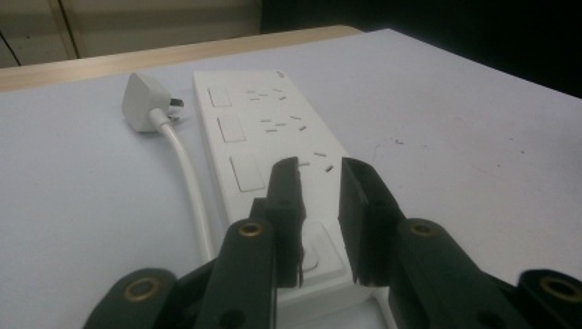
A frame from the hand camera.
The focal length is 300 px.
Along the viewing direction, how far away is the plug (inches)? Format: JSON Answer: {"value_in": 8.3}
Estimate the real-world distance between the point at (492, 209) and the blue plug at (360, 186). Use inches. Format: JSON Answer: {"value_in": null}
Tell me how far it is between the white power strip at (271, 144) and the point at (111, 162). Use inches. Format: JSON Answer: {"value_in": 4.2}
